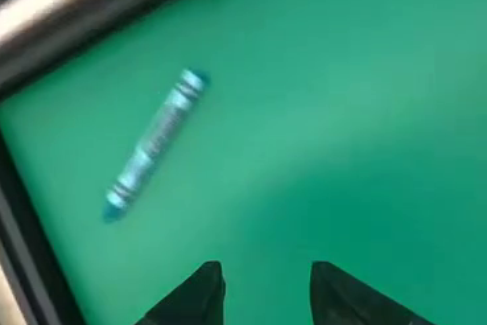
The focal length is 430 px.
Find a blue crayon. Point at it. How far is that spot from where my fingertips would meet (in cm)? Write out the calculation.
Where the fingertips would meet: pixel (266, 283), depth ≈ 11.0 cm
Blue crayon: pixel (184, 97), depth ≈ 21.9 cm
Forward = object depth - fingertip depth = 21.9 - 11.0 = 10.9 cm
Right of the fingertips ≈ -3.2 cm
Down from the fingertips ≈ -7.6 cm
Distance = √(forward² + right² + down²) = √(10.9² + (-3.2)² + (-7.6)²) = 13.7 cm
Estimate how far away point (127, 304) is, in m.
0.24
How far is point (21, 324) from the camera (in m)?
0.24
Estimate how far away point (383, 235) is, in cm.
20.6
